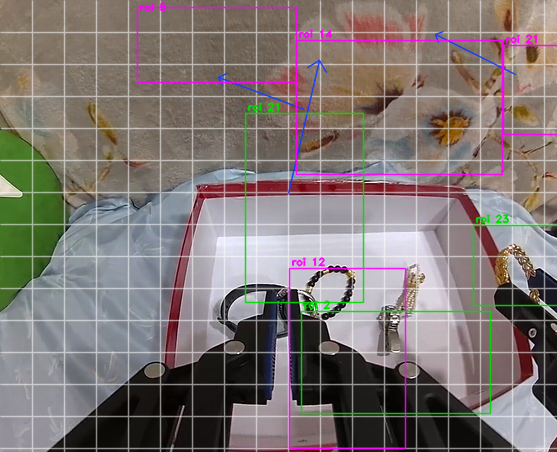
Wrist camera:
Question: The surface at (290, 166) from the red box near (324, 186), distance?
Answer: Approximately 108 mm

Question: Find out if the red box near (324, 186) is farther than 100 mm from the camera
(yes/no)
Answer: Yes

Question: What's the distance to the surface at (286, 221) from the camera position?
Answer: Approximately 312 mm

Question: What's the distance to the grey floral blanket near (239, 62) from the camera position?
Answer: Approximately 229 mm

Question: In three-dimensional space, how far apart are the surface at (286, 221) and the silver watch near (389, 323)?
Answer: Approximately 168 mm

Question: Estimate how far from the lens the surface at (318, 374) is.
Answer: Approximately 65 mm

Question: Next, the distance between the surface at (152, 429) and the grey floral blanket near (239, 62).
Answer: Approximately 287 mm

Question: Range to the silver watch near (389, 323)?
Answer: Approximately 248 mm

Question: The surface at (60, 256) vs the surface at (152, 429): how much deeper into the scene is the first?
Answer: Approximately 265 mm

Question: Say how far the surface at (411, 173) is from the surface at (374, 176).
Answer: Approximately 76 mm

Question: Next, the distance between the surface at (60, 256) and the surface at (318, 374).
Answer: Approximately 433 mm

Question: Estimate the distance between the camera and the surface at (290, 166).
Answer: Approximately 366 mm

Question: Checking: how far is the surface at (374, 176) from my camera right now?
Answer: Approximately 362 mm

